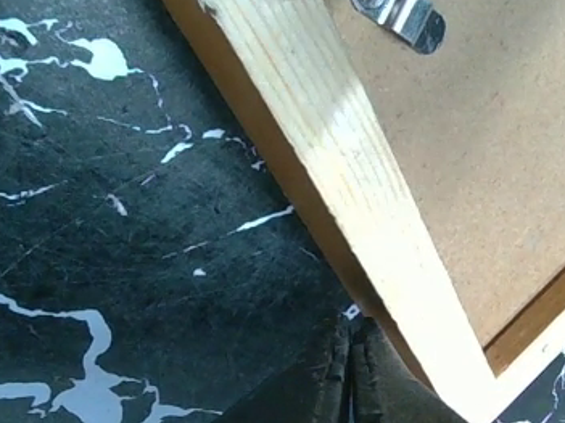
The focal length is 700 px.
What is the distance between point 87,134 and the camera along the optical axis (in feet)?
0.358

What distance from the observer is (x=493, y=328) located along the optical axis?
17.1 centimetres

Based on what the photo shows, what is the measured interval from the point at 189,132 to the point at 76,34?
24 mm

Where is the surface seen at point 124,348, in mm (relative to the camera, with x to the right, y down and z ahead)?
(-28, 25, 129)

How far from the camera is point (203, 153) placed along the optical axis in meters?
0.121

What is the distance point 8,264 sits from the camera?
11.1 centimetres

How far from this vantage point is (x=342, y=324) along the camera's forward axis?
0.475 feet

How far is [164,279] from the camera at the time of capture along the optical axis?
5.03 inches

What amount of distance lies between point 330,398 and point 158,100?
53 mm

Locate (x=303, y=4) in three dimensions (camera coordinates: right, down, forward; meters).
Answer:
(0.003, -0.028, 0.095)

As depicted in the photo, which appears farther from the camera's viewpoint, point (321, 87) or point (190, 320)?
point (190, 320)

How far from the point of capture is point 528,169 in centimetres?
15.3

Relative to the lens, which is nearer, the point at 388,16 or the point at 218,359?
the point at 388,16

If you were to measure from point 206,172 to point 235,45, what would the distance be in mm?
34

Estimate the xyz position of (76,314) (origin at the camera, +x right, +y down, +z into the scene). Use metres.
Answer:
(-0.034, 0.018, 0.121)

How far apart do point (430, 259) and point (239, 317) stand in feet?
0.131

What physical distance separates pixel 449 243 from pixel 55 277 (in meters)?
0.080

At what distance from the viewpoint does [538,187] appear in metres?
0.158

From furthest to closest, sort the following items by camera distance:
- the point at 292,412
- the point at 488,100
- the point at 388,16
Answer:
1. the point at 488,100
2. the point at 388,16
3. the point at 292,412

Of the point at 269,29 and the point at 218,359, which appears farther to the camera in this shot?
the point at 218,359

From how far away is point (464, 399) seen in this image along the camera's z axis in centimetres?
16.1

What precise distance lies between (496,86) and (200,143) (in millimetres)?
61

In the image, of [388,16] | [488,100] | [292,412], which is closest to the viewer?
[292,412]
